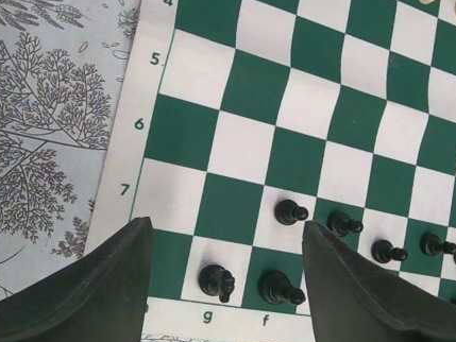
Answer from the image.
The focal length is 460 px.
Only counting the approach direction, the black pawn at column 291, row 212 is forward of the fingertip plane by 7.1 centimeters.
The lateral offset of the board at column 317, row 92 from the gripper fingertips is 5.4 centimeters right.
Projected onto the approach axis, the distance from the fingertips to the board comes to 14.4 centimeters.
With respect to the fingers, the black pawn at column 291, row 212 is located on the right.
